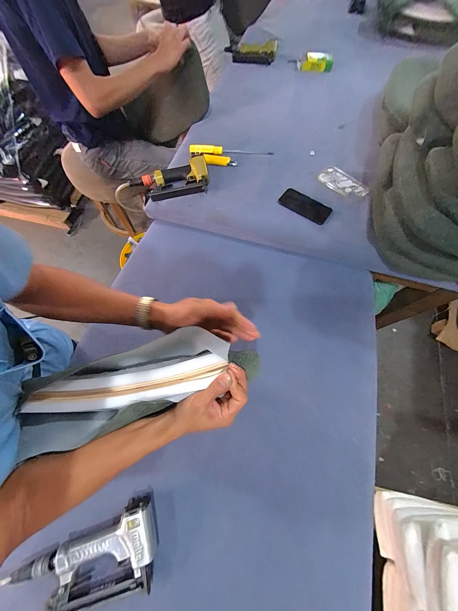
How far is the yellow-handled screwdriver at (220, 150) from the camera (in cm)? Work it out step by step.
Edge pixels: (189, 150), (273, 152)
True span parallel to the image plane ≈ 28.8 cm
Span in pixels = √((273 - 189)² + (152 - 150)²) = 84 px
Focal length ≈ 210 px
Depth = focal length · true span / span in pixels = 210 · 28.8 / 84 = 72.0 cm
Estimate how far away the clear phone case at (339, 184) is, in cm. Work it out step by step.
Edge pixels: (322, 170), (364, 197)
True span parallel to the image plane ≈ 16.4 cm
Span in pixels = √((364 - 322)² + (197 - 170)²) = 50 px
Depth = focal length · true span / span in pixels = 210 · 16.4 / 50 = 68.9 cm
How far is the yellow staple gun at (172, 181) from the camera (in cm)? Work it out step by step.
Edge pixels: (143, 185), (208, 172)
True span parallel to the image plane ≈ 21.4 cm
Span in pixels = √((208 - 143)² + (185 - 172)²) = 66 px
Depth = focal length · true span / span in pixels = 210 · 21.4 / 66 = 68.1 cm
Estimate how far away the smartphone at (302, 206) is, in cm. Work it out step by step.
Edge pixels: (281, 194), (328, 218)
True span parallel to the image plane ≈ 16.2 cm
Span in pixels = √((328 - 281)² + (218 - 194)²) = 53 px
Depth = focal length · true span / span in pixels = 210 · 16.2 / 53 = 64.2 cm
